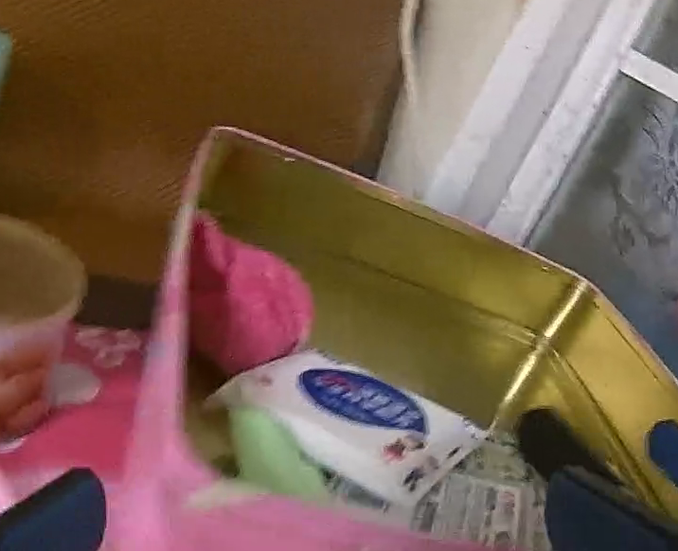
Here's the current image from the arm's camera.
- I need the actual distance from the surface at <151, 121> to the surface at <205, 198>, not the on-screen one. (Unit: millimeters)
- around 62 mm
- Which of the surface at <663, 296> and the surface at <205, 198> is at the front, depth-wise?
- the surface at <205, 198>
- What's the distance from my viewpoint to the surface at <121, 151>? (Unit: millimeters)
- around 432 mm
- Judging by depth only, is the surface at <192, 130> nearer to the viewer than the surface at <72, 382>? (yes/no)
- no
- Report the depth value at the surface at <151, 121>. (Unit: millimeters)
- around 432 mm
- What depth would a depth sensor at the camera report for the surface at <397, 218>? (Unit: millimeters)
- around 462 mm
